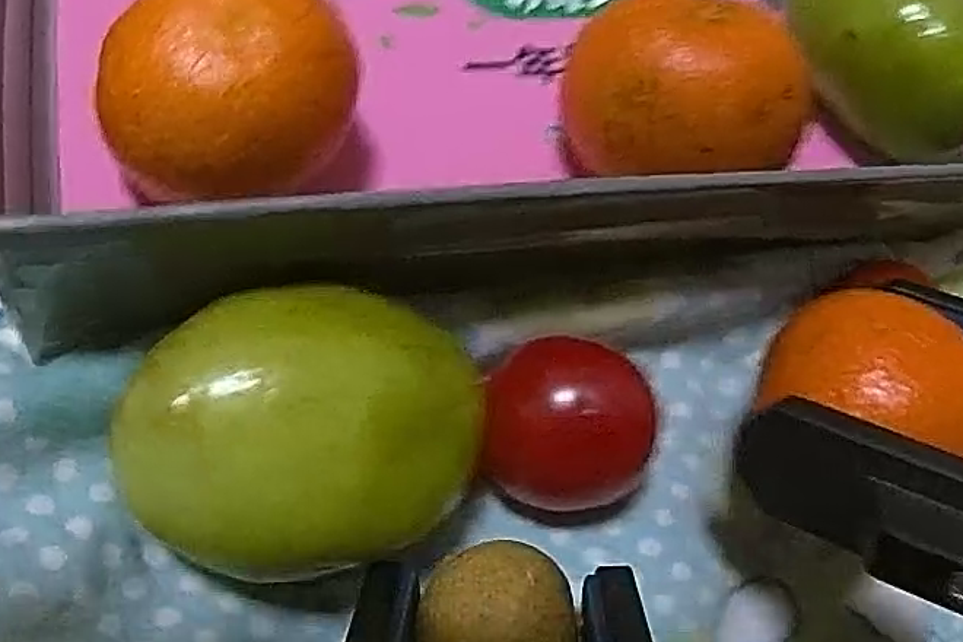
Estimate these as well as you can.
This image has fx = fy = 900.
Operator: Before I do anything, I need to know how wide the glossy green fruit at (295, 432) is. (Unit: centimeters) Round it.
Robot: roughly 5 centimeters
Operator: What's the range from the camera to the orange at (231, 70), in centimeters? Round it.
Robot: It's roughly 11 centimeters from the lens.
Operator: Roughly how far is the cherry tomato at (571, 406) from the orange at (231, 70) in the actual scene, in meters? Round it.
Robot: That's roughly 0.07 meters.
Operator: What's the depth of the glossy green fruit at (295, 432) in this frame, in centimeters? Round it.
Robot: It's about 10 centimeters away.
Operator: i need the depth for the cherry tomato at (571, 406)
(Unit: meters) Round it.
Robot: Around 0.13 meters.
